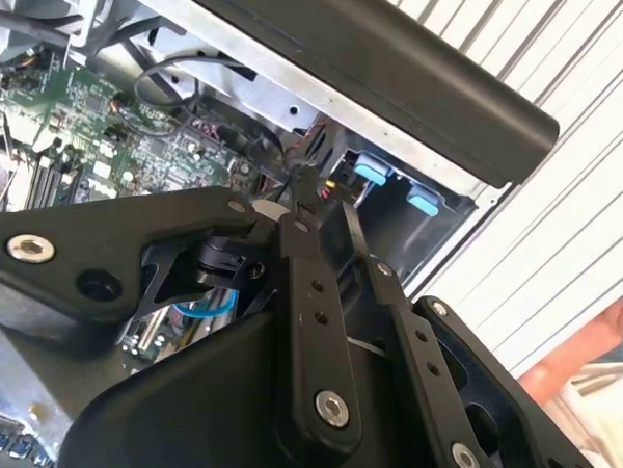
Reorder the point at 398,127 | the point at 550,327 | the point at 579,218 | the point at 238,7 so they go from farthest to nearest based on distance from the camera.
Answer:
the point at 550,327 → the point at 579,218 → the point at 398,127 → the point at 238,7

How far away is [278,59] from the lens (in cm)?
16.5

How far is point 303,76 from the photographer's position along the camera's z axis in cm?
16.8

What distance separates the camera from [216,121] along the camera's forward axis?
319 millimetres

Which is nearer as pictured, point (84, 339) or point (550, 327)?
point (84, 339)

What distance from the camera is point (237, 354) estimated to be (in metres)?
0.07

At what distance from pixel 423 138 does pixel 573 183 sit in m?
0.27

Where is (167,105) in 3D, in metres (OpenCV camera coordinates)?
(-0.116, -0.104, 0.327)

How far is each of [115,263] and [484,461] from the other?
7.1 cm

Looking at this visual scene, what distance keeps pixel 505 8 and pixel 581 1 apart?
0.181 ft

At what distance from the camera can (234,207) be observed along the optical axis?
0.11 meters

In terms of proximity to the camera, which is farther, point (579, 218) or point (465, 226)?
point (579, 218)

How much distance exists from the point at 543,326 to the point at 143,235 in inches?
19.11

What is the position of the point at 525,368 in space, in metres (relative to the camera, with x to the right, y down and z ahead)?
(0.256, 0.161, 0.493)

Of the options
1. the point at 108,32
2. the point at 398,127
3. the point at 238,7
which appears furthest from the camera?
the point at 108,32

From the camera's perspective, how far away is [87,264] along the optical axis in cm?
6.9

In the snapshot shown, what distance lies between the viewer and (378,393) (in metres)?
0.08

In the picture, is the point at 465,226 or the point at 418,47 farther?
the point at 465,226

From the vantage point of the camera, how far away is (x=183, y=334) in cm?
43.5

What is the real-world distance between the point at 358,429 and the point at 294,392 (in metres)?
0.01

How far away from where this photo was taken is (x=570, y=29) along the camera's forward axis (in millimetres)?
311

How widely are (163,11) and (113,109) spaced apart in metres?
0.20

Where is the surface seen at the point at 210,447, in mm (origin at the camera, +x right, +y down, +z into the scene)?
(-14, 30, 58)
